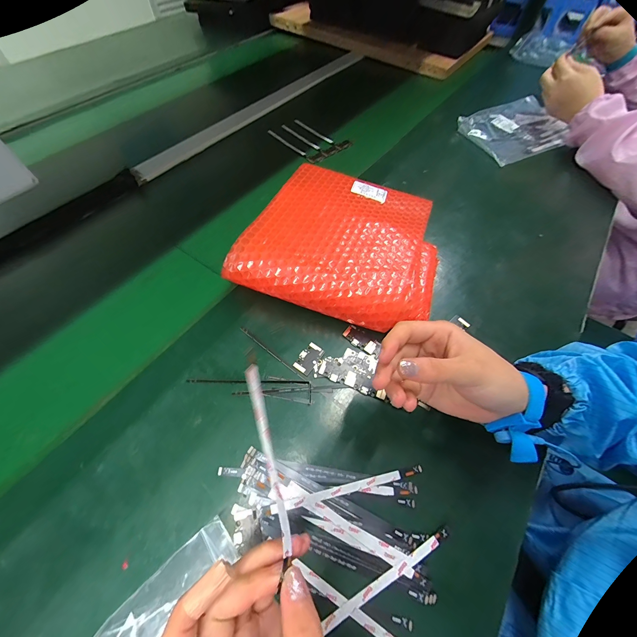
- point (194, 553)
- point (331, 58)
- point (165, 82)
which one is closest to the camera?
point (194, 553)

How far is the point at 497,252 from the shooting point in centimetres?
41.8

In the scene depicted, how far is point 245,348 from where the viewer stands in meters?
0.325

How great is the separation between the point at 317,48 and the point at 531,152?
2.217 ft

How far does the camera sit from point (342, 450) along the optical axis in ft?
0.911

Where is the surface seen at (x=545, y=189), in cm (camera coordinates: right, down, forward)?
(39.9, -22.7, 48.7)

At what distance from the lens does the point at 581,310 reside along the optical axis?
0.368 m

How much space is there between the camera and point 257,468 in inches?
10.28

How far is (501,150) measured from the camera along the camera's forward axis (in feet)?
1.687

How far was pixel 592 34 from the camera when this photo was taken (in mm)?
504

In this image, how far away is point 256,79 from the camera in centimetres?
97.3

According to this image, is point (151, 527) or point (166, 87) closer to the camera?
point (151, 527)

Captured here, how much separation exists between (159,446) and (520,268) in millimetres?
510

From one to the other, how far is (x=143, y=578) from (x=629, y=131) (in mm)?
856

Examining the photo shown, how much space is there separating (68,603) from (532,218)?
0.709m

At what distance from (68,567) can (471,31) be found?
1.204 m

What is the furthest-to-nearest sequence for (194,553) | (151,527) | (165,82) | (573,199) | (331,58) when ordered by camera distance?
(331,58) → (165,82) → (573,199) → (151,527) → (194,553)

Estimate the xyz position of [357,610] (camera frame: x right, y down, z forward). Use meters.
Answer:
(0.031, 0.230, 0.219)

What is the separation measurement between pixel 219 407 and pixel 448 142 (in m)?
0.623

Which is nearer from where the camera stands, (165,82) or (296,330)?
(296,330)

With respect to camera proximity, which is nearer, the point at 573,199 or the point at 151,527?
the point at 151,527

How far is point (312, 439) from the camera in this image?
281 mm

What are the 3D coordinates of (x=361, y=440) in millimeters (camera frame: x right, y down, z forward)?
(44, 125, 284)
